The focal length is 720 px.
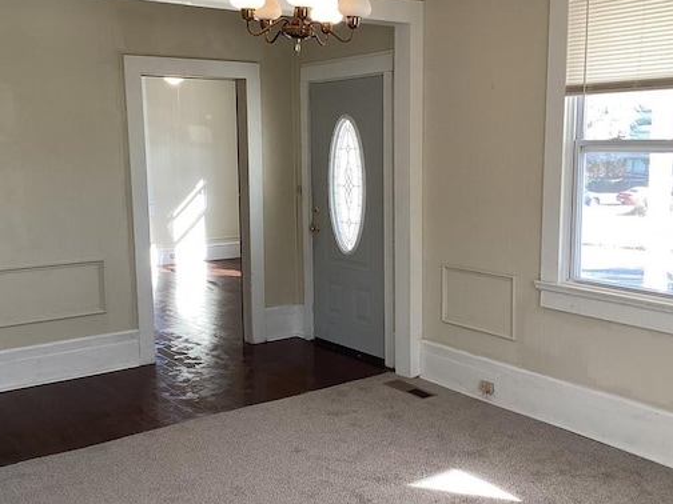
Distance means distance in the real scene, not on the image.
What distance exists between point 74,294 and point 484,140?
9.62 feet

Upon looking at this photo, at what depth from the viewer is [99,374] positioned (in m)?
5.07

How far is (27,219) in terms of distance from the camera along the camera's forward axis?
4753mm

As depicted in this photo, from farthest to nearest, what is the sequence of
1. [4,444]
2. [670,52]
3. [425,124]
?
1. [425,124]
2. [4,444]
3. [670,52]

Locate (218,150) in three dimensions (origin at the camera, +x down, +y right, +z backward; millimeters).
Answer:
(-1389, -1606, -9851)

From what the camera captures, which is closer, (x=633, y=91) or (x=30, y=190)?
(x=633, y=91)

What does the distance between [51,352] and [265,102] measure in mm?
2444

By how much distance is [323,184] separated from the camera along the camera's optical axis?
18.6ft

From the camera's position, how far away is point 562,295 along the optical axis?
3.88m

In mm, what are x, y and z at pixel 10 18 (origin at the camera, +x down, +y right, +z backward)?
(-1468, -2045, -4545)

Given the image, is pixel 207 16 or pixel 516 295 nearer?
pixel 516 295

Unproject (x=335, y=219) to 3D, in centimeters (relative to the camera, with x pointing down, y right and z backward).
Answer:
(-25, 0, -560)

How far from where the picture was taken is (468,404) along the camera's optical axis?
4.36 m

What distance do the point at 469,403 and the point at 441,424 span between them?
0.39m

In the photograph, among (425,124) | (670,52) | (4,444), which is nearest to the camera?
(670,52)

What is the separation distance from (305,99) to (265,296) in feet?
5.30

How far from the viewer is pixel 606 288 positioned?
3.72m

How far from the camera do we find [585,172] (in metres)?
3.77

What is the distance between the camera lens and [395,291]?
4.95 meters

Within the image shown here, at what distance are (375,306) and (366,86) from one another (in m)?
1.59

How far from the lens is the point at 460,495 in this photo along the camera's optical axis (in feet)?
10.7

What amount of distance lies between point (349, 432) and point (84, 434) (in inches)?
57.7
